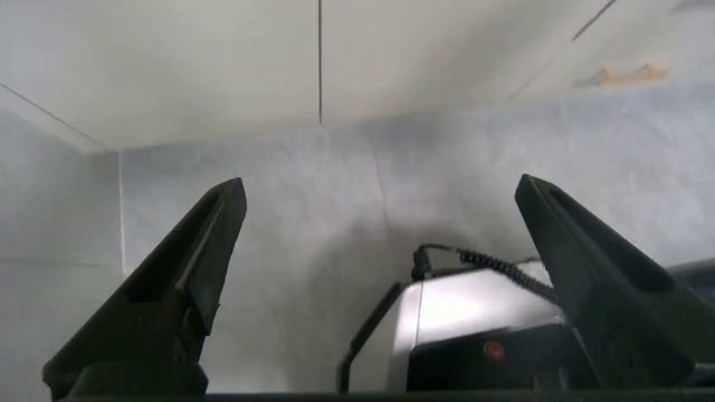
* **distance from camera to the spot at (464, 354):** 56.5 centimeters
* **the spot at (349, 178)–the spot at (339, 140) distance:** 9.3 centimeters
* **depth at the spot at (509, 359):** 56.3 centimeters
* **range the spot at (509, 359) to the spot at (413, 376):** 15.3 centimeters
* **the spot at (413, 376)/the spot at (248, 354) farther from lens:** the spot at (248, 354)
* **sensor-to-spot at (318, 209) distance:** 80.8 centimeters
